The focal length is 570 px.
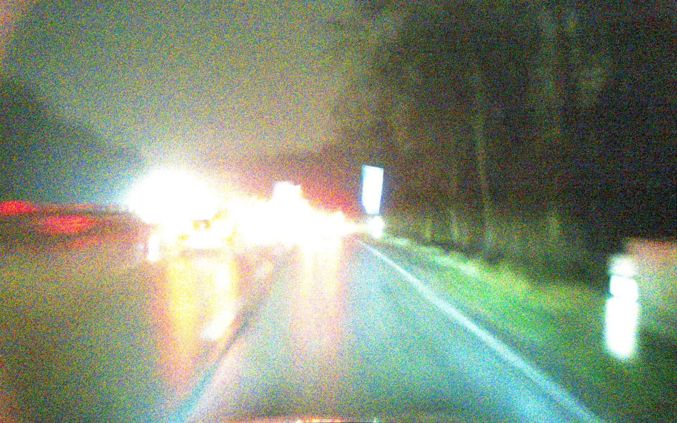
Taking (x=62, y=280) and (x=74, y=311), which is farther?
(x=62, y=280)

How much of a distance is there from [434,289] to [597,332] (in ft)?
12.5

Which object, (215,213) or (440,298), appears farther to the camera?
(215,213)

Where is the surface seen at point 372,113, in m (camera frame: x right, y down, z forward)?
(1.64, -5.18, 32.63)

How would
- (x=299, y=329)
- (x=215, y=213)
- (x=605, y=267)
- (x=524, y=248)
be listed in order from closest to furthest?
1. (x=605, y=267)
2. (x=299, y=329)
3. (x=215, y=213)
4. (x=524, y=248)

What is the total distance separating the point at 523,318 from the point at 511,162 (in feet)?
44.9

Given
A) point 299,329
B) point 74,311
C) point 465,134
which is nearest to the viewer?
point 299,329

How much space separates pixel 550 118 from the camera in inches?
794

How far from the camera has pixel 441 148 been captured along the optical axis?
36.7m

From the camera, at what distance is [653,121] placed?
40.3 feet

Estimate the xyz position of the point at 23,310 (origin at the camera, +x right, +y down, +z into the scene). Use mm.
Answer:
(-4501, 1376, 8002)

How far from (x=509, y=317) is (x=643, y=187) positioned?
8.86 metres

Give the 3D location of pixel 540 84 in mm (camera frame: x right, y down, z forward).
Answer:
(7225, -4341, 20919)

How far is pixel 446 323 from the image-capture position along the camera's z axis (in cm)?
739

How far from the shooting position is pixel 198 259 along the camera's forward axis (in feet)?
53.6

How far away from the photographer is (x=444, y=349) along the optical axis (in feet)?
19.9

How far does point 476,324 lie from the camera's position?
744 cm

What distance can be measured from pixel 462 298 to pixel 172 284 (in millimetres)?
5320

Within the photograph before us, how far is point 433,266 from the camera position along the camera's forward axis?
14.0 m

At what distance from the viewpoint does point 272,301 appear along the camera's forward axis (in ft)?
29.1

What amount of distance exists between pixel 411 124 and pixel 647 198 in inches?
748

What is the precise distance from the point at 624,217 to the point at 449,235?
1539 centimetres

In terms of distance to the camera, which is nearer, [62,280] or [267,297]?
[267,297]
